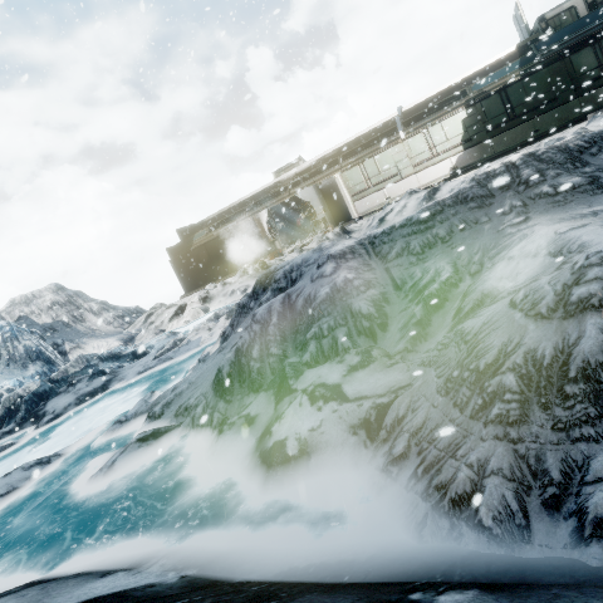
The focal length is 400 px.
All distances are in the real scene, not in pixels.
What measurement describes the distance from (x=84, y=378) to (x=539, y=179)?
1366cm

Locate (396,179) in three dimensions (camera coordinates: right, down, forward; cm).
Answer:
(495, -645, 2061)

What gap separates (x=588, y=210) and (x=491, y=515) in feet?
12.1

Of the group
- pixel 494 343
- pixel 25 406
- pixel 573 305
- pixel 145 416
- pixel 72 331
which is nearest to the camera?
pixel 573 305

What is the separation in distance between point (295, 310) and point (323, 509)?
2.86m

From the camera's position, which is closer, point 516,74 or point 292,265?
point 292,265

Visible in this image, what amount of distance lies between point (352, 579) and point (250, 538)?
3.97 ft

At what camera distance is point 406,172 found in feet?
66.6

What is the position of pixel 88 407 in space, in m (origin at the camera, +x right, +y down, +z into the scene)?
(-5.99, 2.94, 11.52)

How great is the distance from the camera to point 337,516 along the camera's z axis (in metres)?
3.29

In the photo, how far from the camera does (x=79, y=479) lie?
20.7ft

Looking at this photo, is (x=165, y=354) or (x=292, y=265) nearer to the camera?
(x=292, y=265)

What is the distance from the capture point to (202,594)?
2391 mm

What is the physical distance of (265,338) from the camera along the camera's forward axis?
19.1ft

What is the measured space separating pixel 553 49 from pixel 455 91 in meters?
4.81

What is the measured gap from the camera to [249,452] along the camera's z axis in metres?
4.46

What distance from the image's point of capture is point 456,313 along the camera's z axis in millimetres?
4183

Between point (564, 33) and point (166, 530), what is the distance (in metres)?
21.7

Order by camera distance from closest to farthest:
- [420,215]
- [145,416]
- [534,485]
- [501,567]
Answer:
1. [501,567]
2. [534,485]
3. [420,215]
4. [145,416]

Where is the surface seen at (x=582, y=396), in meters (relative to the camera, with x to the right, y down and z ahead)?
(1.62, 0.54, 2.39)

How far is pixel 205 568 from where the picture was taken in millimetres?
3152

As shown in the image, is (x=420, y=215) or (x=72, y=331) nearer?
(x=420, y=215)

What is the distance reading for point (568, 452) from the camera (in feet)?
7.64
